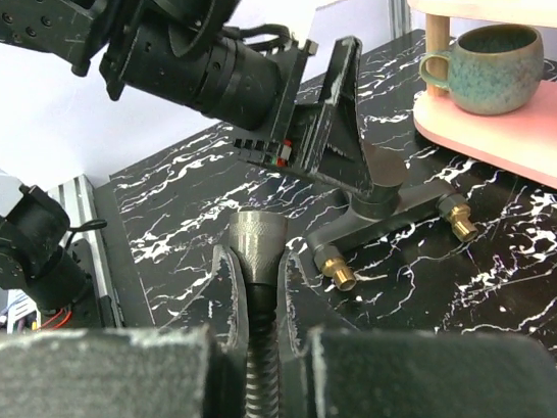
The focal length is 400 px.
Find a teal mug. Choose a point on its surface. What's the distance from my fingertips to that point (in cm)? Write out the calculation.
Where the fingertips would meet: pixel (265, 258), depth ≈ 14.9 cm
Teal mug: pixel (491, 70), depth ≈ 46.3 cm
Forward = object depth - fingertip depth = 46.3 - 14.9 = 31.4 cm
Right of the fingertips ≈ 26.0 cm
Down from the fingertips ≈ -17.8 cm
Straight-line distance = sqrt(forward^2 + right^2 + down^2) = sqrt(31.4^2 + 26.0^2 + (-17.8)^2) = 44.5 cm
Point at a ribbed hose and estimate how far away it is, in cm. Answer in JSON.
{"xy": [263, 386], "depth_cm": 12.6}
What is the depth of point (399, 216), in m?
0.429
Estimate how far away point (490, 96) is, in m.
0.482
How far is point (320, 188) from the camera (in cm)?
53.6
